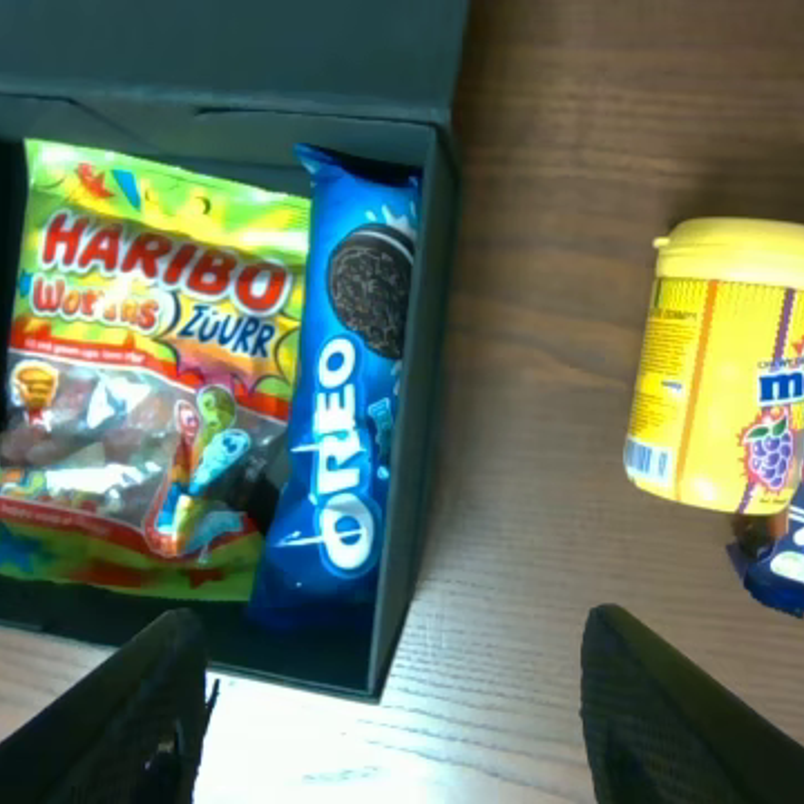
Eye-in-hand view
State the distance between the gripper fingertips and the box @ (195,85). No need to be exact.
192 millimeters
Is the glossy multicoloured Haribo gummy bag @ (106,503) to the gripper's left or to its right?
left
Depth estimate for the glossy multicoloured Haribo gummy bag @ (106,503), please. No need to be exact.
299 millimeters
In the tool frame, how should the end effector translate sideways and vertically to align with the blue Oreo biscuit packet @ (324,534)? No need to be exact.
22 millimeters to the left, 82 millimeters down
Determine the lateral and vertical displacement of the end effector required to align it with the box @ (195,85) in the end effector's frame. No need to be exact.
59 millimeters to the left, 67 millimeters up
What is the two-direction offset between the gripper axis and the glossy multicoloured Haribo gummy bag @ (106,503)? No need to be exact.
116 millimeters to the left, 93 millimeters down
